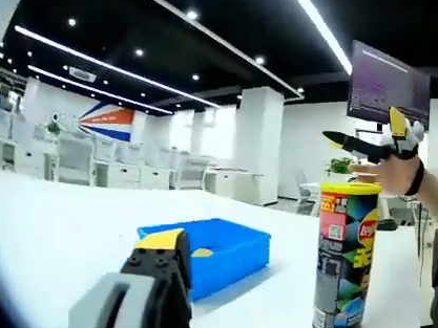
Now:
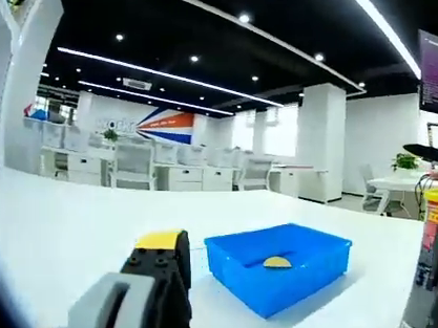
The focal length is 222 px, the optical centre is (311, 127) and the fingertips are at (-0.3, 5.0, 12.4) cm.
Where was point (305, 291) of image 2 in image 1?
[227, 278]
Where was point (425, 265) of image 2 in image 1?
[322, 250]
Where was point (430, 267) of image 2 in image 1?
[327, 253]
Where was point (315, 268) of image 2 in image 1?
[234, 256]
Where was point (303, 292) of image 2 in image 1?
[225, 279]
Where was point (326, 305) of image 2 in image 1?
[248, 292]
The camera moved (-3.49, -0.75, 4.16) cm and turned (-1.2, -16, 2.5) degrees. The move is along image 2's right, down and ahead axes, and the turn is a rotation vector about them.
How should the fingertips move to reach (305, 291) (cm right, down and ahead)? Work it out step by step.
Same point in image 1: (227, 278)
Lens distortion: large, but it has little effect on this depth
Without the rotation = (227, 278) rotated by (1.2, 16, -2.5) degrees = (299, 265)
Disparity in y = 265 - 291 = -26 px
Pixels from centre = 265 - 127 = 138 px
Depth = (focal length · move down - pixels from centre · move ahead) / disparity = (222 · (-0.75) - 138 · 4.16) / (-26) = (-166.5 - 574.08) / (-26) = -740.58 / (-26) = 28.5 cm
Right of the camera ≈ -1.0 cm
Down from the camera ≈ 26.6 cm
From the fingertips = (right, down, depth) - fingertips = (-1.0, 26.6, 28.5) - (-0.3, 5.0, 12.4) = (-0.7, 21.6, 16.1) cm
Between the fingers? no
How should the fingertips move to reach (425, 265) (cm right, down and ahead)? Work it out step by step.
Same point in image 1: (322, 250)
Lens distortion: too large to triangulate
Estimated depth ≈ 16.8 cm
Right of the camera ≈ 11.5 cm
Down from the camera ≈ 13.9 cm
From the fingertips = (right, down, depth) - fingertips = (11.5, 13.9, 16.8) - (-0.3, 5.0, 12.4) = (11.8, 8.9, 4.4) cm
Between the fingers? no
